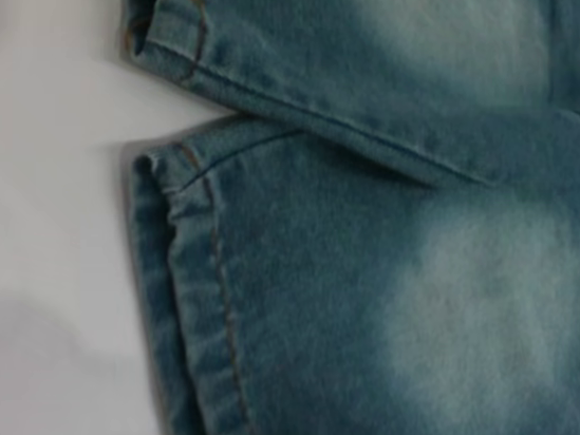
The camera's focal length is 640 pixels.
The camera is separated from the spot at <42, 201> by 15.8 cm.
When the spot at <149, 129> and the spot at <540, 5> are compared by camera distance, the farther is the spot at <540, 5>.
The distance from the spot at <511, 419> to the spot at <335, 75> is 16.4 cm.
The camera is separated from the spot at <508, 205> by 29.9 cm.
